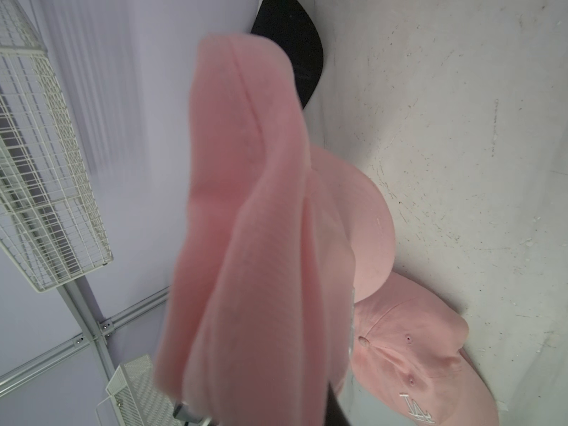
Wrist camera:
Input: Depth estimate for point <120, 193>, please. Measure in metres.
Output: around 0.490 m
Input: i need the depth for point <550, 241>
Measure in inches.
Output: around 9.8 in
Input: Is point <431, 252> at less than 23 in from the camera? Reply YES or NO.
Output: YES
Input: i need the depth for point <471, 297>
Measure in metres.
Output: around 0.319 m
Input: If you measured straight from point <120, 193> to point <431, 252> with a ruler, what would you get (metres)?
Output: around 0.572 m
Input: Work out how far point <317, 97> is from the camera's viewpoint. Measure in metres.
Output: around 0.392 m
